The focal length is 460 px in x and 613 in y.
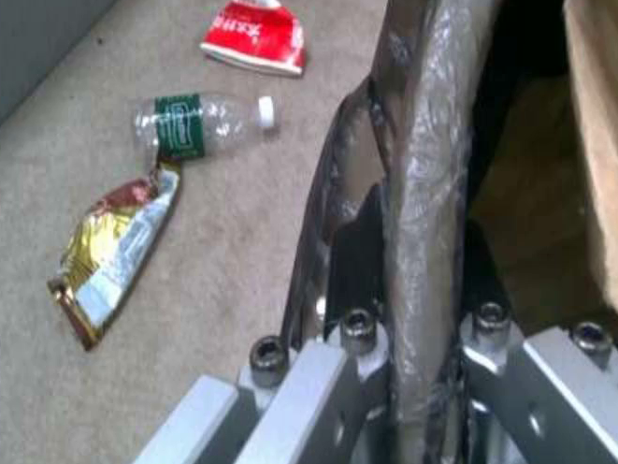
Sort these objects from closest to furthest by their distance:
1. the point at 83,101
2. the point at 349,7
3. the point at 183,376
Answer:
the point at 183,376 < the point at 83,101 < the point at 349,7

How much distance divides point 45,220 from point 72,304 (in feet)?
0.462

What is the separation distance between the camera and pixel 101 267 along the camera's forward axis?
1.674ft

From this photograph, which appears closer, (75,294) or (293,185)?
(75,294)

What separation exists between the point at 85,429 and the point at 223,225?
0.212 metres

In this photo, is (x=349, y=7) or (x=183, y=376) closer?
(x=183, y=376)

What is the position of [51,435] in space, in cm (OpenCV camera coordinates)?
(-22.7, 13.5, 44.2)

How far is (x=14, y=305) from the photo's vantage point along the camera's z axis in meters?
0.518

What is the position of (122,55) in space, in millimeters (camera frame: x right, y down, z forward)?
(-296, -213, 761)

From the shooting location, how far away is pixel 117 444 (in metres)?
0.439

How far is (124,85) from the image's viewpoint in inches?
28.31

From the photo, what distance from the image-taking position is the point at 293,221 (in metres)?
0.575

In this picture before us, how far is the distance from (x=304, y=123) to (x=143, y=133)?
0.701ft

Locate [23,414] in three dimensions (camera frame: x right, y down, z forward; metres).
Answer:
(-0.257, 0.124, 0.454)

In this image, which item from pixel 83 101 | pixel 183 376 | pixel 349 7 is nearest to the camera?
pixel 183 376

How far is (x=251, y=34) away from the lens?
74.8cm

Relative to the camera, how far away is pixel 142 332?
1.641 ft

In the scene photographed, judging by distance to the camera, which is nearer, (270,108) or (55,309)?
(55,309)

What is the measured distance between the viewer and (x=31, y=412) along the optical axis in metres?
0.454

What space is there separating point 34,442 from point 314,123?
0.424 m

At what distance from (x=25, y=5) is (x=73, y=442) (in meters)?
0.482

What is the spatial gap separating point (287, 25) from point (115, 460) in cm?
52.5

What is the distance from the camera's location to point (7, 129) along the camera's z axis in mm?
667
